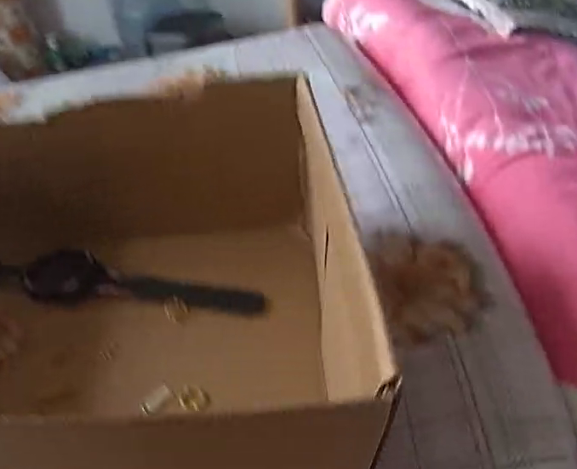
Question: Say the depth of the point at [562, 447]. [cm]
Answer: 21.4 centimetres

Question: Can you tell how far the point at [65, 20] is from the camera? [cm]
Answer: 192.4 centimetres

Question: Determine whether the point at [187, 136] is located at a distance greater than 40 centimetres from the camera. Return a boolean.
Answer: False

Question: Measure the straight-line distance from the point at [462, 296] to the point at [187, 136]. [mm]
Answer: 187 millimetres

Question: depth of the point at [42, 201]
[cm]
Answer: 33.1 centimetres

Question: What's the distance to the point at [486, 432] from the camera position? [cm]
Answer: 22.3 centimetres

